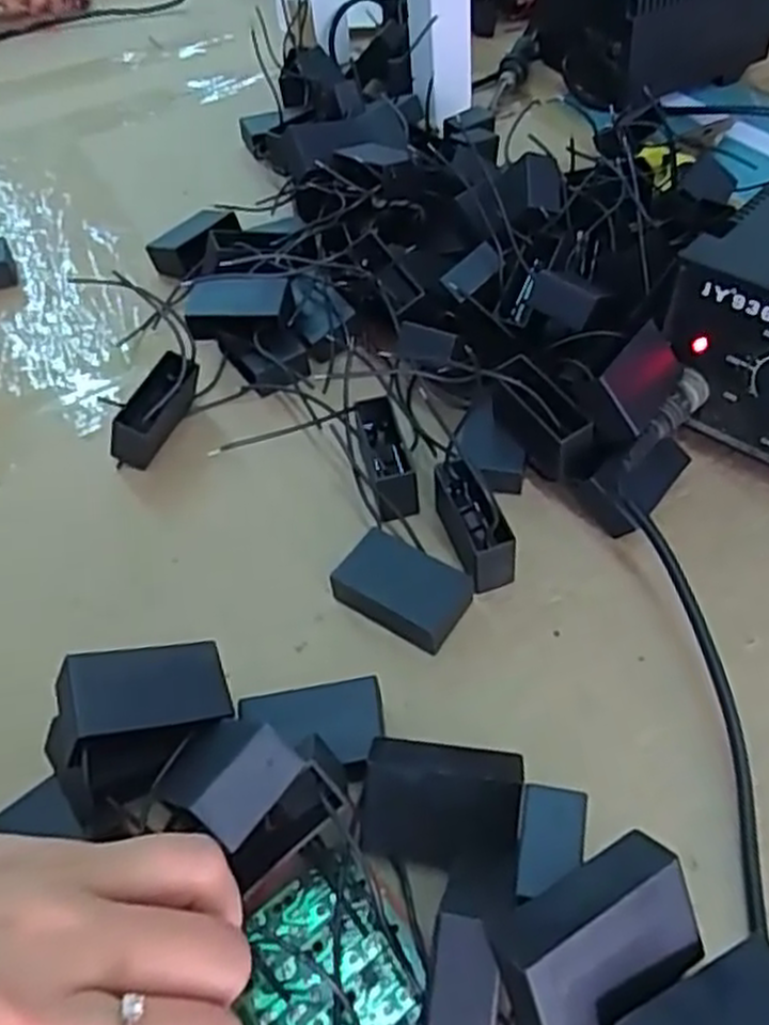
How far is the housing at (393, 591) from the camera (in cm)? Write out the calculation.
Edge pixels: (347, 555), (459, 621)
True size ~ 5.1 cm
Apparent size = sqrt((459 - 347)**2 + (621 - 555)**2) = 130 px
Focal length ~ 820 px
Distance from the camera = focal length * true size / apparent size = 820 * 5.1 / 130 = 32.2 cm
